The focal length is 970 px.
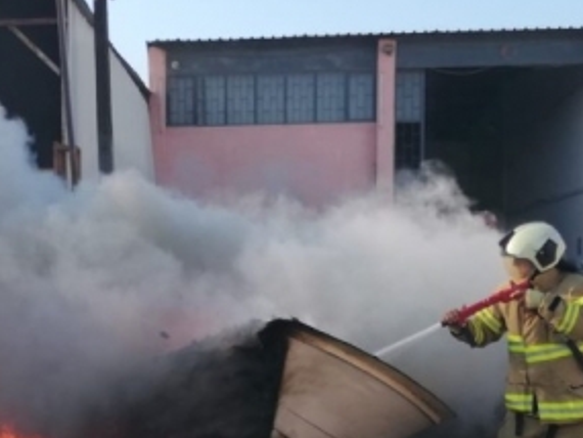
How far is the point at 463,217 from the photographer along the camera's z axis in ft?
33.4

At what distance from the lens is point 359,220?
9.22m

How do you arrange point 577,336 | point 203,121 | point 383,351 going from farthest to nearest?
point 203,121 > point 383,351 > point 577,336

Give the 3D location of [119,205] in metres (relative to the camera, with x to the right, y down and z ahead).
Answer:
(-1.17, -0.09, 6.53)

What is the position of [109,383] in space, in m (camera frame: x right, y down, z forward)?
(-1.10, 1.00, 5.75)

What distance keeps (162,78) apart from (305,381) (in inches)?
502

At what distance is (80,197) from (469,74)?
543 inches

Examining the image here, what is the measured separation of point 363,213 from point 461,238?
1.51 m

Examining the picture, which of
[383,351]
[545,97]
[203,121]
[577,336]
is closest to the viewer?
[577,336]

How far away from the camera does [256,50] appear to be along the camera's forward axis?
17.6 meters

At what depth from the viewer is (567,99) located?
783 inches

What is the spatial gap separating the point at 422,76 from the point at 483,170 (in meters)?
7.77

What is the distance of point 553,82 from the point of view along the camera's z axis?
20016mm

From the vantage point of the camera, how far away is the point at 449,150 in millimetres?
24589

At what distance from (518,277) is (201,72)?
42.3 feet

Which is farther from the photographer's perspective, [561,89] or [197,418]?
[561,89]

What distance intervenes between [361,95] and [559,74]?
13.8 ft

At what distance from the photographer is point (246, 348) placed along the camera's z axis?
18.0 ft

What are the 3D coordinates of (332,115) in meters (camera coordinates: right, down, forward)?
(0.71, -1.86, 17.78)

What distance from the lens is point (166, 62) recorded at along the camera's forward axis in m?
17.5

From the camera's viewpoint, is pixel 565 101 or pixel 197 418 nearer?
pixel 197 418

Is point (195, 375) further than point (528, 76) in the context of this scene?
No

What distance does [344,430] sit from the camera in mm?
5645
